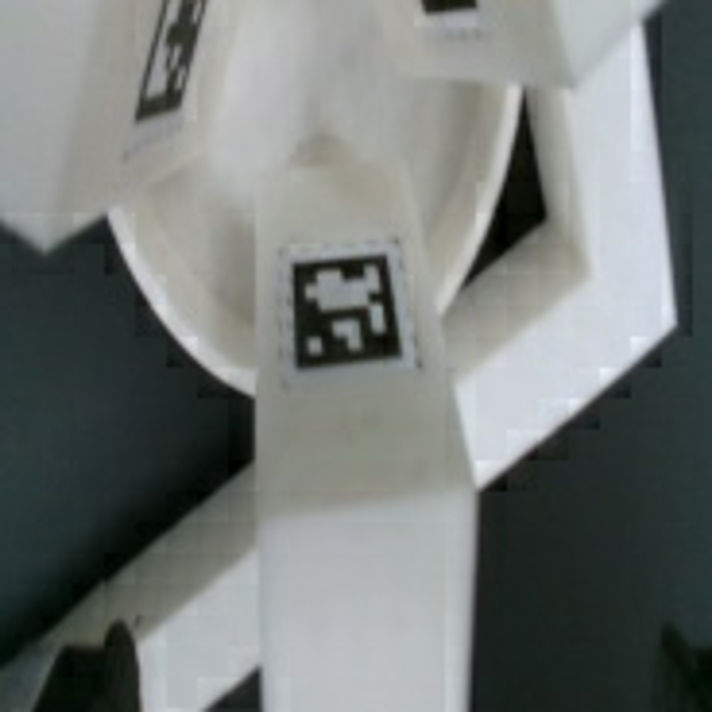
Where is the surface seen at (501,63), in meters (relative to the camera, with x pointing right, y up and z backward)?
(0.023, 0.026, -0.098)

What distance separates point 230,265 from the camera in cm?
16.5

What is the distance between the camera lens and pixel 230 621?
0.173 metres

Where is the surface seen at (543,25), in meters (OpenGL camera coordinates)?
(0.025, 0.025, -0.083)

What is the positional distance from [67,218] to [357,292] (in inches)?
2.19

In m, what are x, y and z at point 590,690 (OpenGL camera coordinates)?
(0.088, -0.071, -0.231)

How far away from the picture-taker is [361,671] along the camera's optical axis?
103 millimetres

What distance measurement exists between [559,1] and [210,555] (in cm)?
13.2

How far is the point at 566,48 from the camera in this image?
8.2 centimetres

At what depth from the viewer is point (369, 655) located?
103 millimetres

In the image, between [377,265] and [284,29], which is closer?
[377,265]

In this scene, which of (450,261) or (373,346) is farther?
(450,261)

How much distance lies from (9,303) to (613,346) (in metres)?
0.168

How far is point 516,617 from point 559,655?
0.021m

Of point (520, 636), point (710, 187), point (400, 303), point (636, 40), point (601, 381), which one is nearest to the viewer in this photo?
point (400, 303)

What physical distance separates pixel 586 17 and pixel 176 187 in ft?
0.353

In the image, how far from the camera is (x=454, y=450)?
10.2cm

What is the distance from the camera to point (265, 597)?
0.322 ft

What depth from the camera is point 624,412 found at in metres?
0.205

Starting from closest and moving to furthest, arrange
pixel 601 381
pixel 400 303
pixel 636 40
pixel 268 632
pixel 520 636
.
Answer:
pixel 268 632 → pixel 400 303 → pixel 636 40 → pixel 601 381 → pixel 520 636

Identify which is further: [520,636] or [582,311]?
[520,636]

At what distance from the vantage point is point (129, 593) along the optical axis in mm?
188

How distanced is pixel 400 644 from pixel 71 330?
4.77 inches
